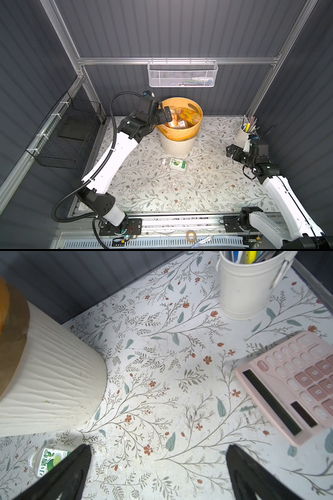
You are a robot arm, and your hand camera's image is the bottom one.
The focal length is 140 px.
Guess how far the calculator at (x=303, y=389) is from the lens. 8.4 inches
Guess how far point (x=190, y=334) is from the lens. 12.7 inches
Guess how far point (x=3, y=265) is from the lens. 13.5 inches
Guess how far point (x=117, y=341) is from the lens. 15.4 inches
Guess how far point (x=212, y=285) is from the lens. 13.4 inches
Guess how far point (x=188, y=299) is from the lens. 13.9 inches
